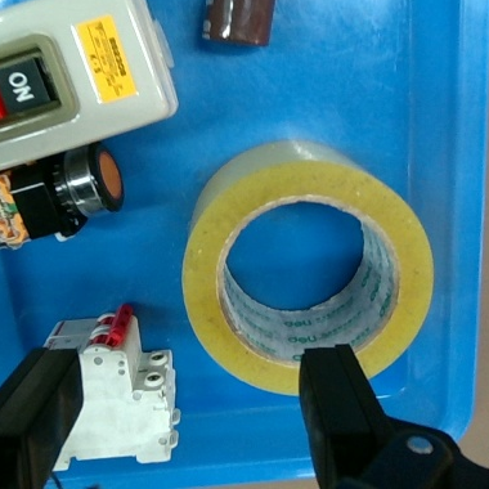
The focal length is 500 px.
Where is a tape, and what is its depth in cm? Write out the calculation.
Pixel: (258, 340)
Edge pixels: (231, 373), (370, 176)
Span in the image = √((370 - 231)² + (373 - 176)²) = 241 px
Real span ≈ 10.8 cm
Distance = focal length · real span / span in the image = 500 · 10.8 / 241 = 22.4 cm
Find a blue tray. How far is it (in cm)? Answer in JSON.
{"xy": [371, 70], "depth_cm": 23.9}
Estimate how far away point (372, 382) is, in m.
0.287
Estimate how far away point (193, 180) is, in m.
0.253
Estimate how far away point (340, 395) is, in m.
0.118
